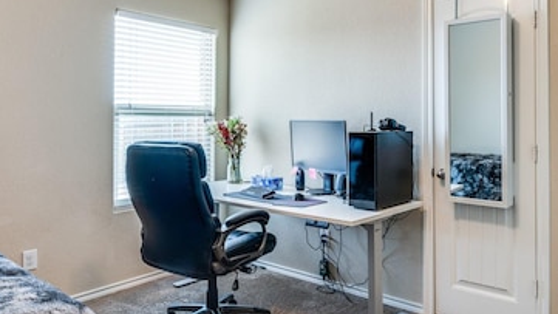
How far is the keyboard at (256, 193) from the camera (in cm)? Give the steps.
Edges: (231, 194), (275, 194)
True size ≈ 30.5 cm
Size in the image = 275 - 231 = 44 px
Focal length ≈ 460 px
Distance = focal length × true size / size in the image = 460 × 30.5 / 44 = 318.9 cm
